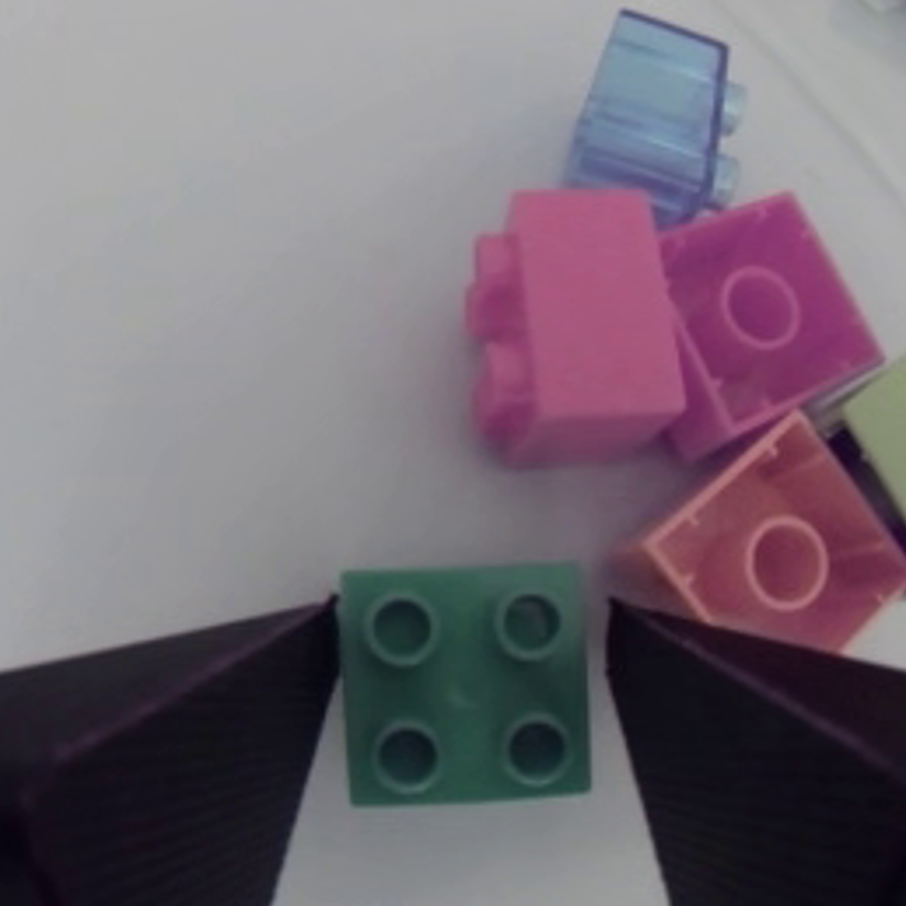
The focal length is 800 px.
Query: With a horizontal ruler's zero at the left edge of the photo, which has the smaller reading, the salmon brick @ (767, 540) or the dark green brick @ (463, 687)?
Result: the dark green brick
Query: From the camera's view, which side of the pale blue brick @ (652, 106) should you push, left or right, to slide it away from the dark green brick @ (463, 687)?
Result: left
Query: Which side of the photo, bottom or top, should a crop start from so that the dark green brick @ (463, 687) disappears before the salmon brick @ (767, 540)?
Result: bottom
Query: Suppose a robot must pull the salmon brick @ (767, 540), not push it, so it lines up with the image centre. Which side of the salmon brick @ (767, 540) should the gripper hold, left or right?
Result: left
